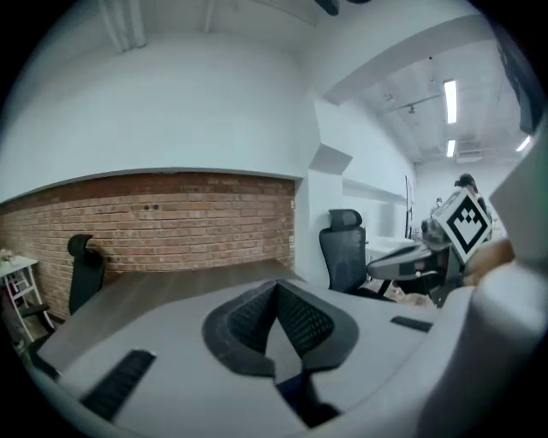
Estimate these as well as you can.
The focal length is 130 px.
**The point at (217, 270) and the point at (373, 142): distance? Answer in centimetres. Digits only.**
249.0

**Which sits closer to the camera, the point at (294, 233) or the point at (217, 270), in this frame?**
point at (217, 270)

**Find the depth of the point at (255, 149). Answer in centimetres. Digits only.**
78.2

